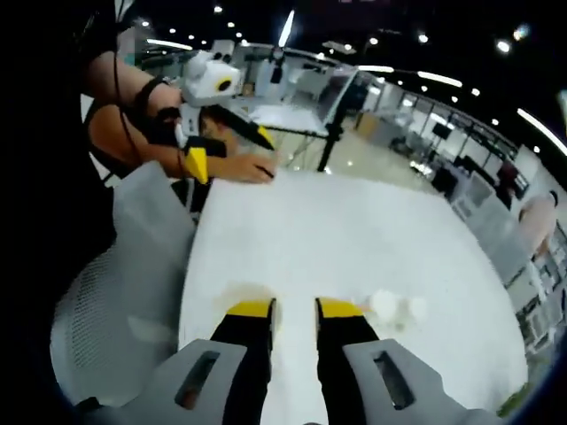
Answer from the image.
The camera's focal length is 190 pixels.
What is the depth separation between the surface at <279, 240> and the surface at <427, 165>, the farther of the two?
11.5 feet.
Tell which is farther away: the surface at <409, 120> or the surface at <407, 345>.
The surface at <409, 120>.
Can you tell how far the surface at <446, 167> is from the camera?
10.4 feet.
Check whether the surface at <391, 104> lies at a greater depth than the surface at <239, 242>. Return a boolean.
True
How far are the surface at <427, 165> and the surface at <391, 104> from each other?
6.8 feet.
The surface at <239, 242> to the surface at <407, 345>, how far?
1.3 feet.
